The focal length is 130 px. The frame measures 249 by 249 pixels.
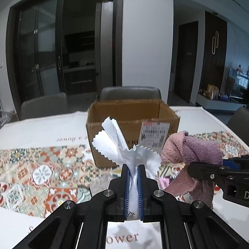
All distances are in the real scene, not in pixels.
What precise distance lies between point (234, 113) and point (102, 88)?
4.973 ft

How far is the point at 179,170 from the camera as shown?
34.4 centimetres

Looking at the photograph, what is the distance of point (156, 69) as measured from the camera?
139.4cm

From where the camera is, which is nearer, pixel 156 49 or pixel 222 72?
pixel 156 49

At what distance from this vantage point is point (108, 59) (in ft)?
4.695

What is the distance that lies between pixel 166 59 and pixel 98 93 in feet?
3.209

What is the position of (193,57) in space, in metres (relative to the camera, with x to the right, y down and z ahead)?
(1.515, -1.558, 2.357)

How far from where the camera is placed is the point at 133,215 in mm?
86

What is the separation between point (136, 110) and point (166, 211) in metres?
0.390

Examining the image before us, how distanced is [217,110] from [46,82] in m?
3.051

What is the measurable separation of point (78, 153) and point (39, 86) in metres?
1.521

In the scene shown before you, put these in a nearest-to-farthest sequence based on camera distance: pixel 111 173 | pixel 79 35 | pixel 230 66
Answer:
pixel 111 173 → pixel 230 66 → pixel 79 35

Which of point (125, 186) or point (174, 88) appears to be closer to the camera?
point (125, 186)

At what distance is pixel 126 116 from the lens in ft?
1.445

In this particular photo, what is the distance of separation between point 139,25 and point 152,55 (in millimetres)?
397

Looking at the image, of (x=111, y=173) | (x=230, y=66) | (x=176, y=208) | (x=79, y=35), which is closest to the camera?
(x=176, y=208)

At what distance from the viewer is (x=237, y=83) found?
83.93 inches

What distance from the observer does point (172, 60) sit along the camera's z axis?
3.176 metres

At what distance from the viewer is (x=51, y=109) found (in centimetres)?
70.8

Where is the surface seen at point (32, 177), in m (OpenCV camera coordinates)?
(-0.301, 0.162, 0.316)

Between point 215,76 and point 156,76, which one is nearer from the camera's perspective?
point 156,76

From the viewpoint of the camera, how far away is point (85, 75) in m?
3.083

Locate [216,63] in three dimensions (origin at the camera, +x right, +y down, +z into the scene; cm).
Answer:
(189.9, -136.1, 200.6)
